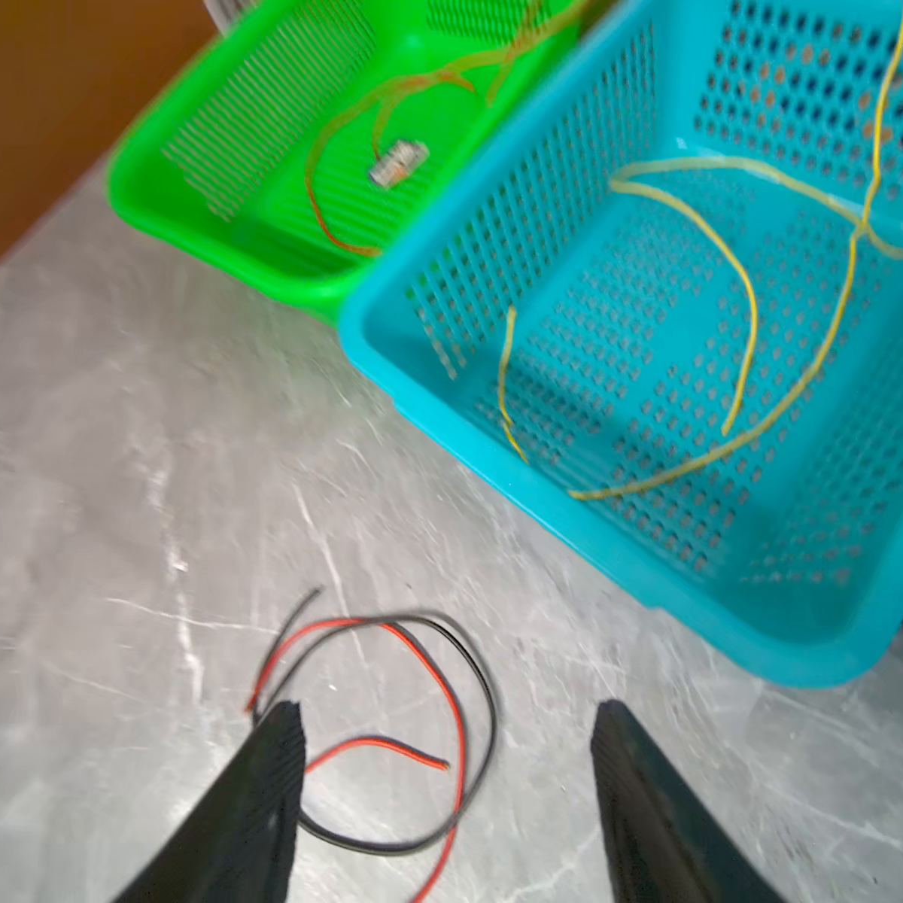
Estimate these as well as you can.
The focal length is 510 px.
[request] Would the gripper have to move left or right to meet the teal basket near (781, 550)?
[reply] right
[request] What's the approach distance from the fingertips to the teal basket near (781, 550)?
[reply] approximately 14.3 centimeters
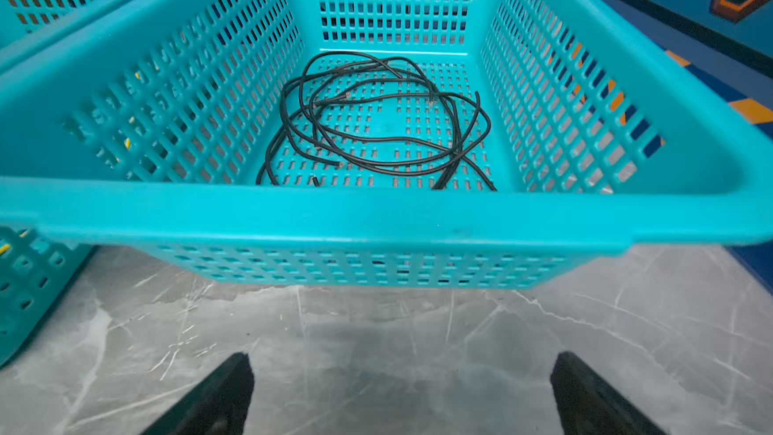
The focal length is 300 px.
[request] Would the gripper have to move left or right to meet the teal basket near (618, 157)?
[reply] right
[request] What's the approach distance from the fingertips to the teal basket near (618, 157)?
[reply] approximately 7.8 centimeters
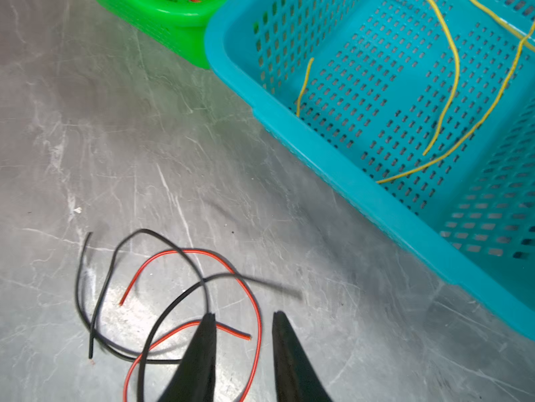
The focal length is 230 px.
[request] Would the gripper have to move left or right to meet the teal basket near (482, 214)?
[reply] right
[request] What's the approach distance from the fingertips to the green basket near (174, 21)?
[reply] approximately 14.6 centimeters
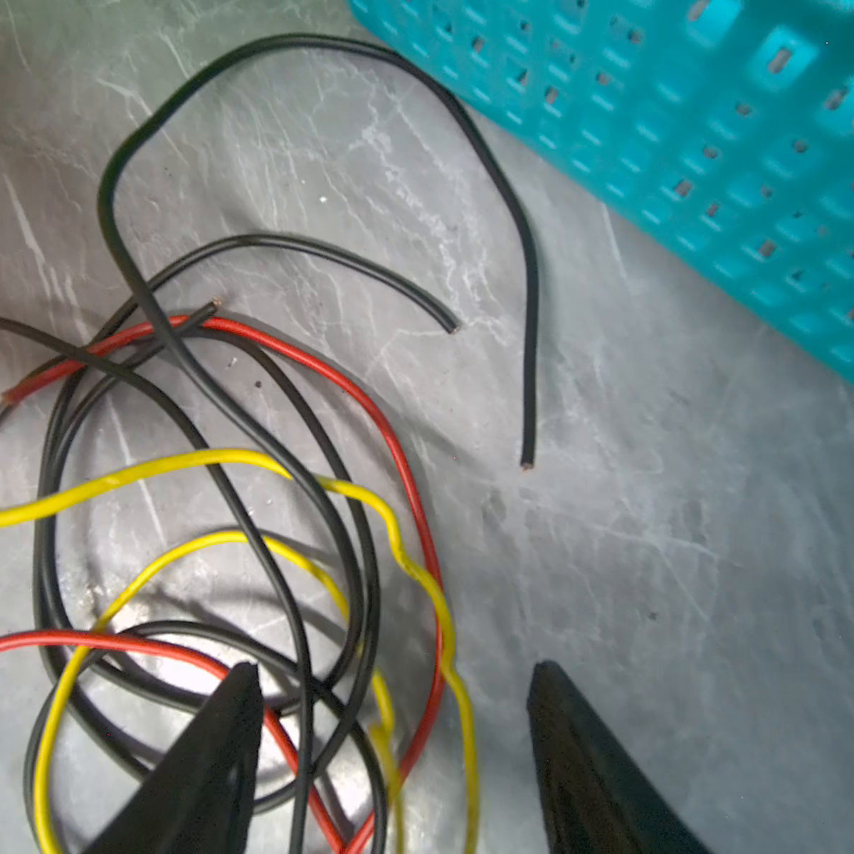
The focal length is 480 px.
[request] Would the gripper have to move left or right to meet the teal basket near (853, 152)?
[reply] right
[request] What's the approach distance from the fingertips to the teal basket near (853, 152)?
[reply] approximately 1.6 centimeters
